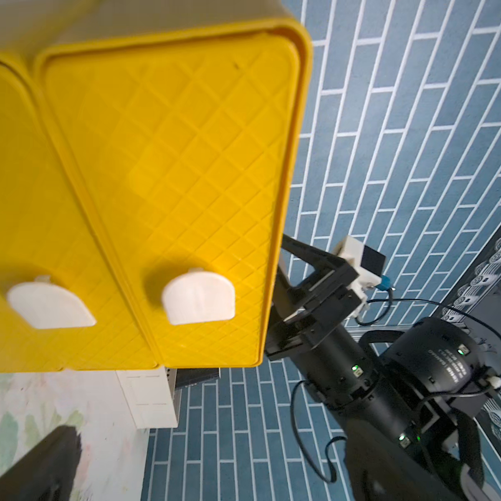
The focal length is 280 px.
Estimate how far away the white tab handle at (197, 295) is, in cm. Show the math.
Actual size ≈ 3.4 cm
Endpoints: (160, 299), (235, 292)
Apparent size = √((235 − 160)² + (299 − 292)²) = 75 px
Distance from the camera = focal length × actual size / apparent size = 280 × 3.4 / 75 = 12.7 cm
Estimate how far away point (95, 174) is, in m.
0.092
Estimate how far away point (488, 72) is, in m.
0.454
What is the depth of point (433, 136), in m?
0.518
